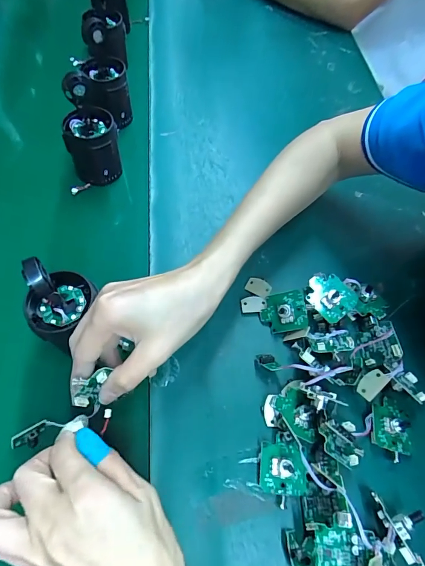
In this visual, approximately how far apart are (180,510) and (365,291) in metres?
0.25

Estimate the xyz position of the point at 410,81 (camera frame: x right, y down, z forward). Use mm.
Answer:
(442, -450, 798)

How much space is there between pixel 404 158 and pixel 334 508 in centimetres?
26.9

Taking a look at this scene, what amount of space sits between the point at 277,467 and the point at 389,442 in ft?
0.32

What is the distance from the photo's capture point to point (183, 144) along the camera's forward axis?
45.7 cm

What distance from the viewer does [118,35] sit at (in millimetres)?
482

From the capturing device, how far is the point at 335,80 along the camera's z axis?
55.3cm

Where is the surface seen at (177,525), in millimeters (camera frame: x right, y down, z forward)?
(-25, 178, 262)

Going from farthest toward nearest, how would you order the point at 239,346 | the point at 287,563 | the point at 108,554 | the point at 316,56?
1. the point at 316,56
2. the point at 239,346
3. the point at 287,563
4. the point at 108,554

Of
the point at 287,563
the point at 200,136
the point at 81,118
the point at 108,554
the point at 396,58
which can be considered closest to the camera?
the point at 108,554

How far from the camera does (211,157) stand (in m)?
0.45

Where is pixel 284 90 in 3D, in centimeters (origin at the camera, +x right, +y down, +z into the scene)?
(11.0, -29.3, 54.4)

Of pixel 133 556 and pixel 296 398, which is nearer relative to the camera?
pixel 133 556

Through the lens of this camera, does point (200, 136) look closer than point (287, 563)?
No

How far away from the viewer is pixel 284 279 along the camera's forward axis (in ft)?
1.21

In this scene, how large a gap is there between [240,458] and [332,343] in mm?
124

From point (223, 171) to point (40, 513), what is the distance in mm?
378

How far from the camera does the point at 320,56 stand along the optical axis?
58.2cm

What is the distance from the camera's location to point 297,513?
26.9 cm

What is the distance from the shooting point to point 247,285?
360mm

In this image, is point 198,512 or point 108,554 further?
point 198,512

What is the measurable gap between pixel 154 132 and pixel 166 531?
0.42 m

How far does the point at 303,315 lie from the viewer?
328 millimetres
